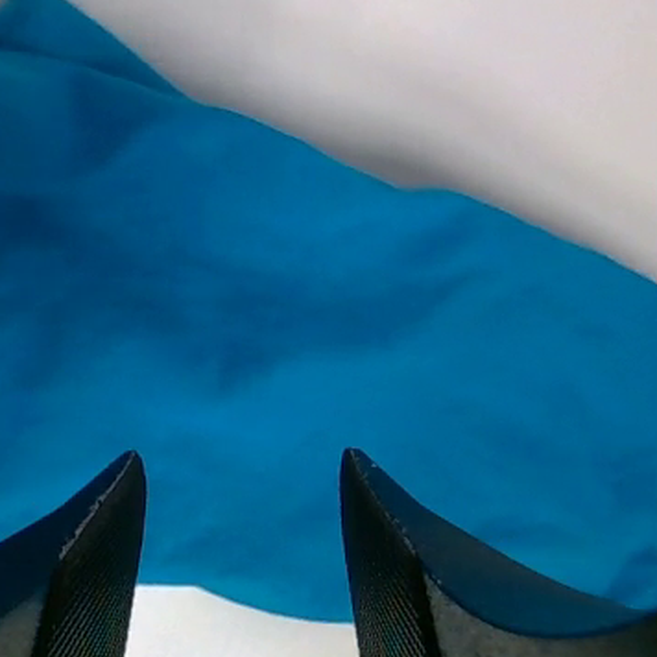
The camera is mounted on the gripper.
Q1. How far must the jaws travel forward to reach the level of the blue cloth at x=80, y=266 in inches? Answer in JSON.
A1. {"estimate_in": 2.2}

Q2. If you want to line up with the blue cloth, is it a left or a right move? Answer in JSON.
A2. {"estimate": "left"}

